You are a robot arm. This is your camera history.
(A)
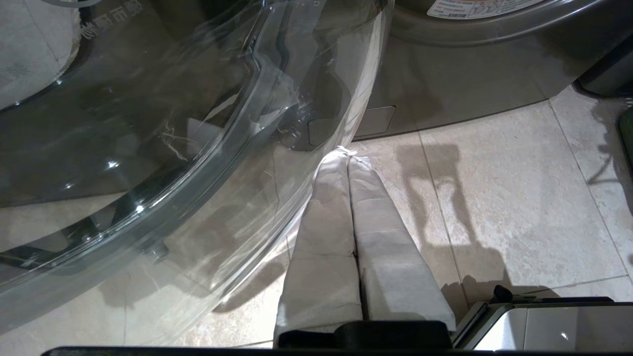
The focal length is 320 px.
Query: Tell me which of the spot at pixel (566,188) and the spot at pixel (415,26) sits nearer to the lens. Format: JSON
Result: {"answer": "spot at pixel (415,26)"}
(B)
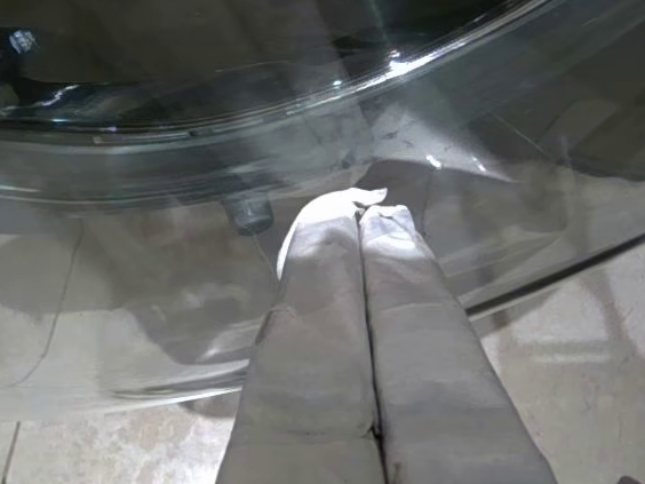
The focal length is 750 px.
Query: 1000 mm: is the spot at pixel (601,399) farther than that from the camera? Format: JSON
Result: {"answer": false}
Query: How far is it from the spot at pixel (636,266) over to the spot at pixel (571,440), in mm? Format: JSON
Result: {"answer_mm": 186}
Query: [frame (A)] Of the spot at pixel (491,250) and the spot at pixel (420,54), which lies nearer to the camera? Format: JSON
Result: {"answer": "spot at pixel (420,54)"}
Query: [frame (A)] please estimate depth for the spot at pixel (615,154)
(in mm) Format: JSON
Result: {"answer_mm": 743}
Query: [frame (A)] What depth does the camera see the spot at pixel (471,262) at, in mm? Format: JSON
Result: {"answer_mm": 677}
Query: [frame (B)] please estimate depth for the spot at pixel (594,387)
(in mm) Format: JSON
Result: {"answer_mm": 709}
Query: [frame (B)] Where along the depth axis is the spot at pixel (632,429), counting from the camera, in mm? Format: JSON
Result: {"answer_mm": 697}
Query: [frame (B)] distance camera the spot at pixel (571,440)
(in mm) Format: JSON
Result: {"answer_mm": 692}
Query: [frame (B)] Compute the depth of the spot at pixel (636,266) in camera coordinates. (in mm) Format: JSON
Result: {"answer_mm": 751}
